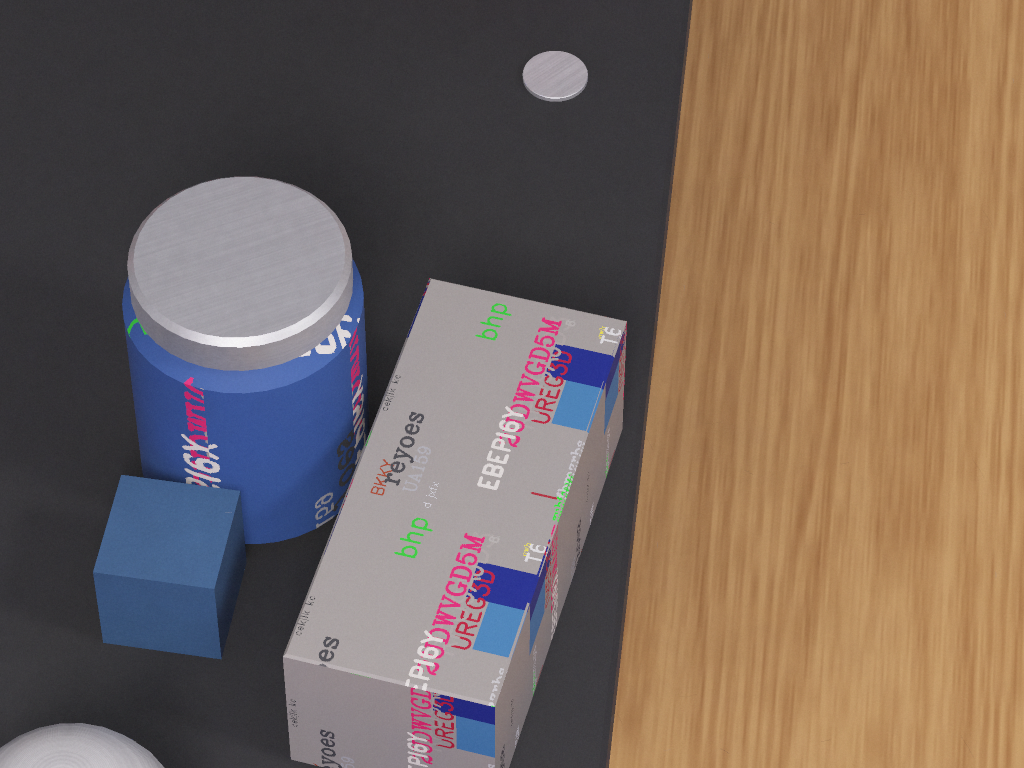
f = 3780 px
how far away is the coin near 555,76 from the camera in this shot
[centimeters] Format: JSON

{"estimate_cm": 131}

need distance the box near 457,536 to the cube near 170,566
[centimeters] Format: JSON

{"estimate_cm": 9}

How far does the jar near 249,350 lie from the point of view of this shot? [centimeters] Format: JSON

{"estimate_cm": 111}

